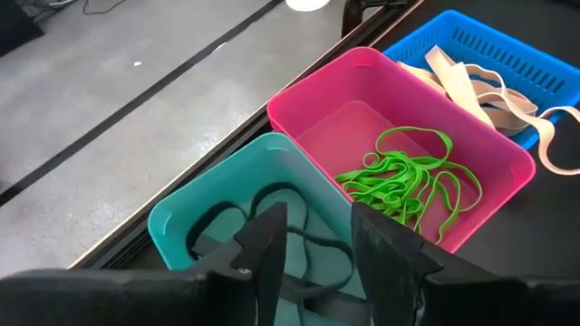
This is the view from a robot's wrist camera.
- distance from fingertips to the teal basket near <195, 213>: 6.7 in
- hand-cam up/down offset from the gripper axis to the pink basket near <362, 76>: up by 1.5 in
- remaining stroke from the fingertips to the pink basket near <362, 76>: 8.8 in
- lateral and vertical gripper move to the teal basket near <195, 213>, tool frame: left by 3.7 in, down by 2.7 in
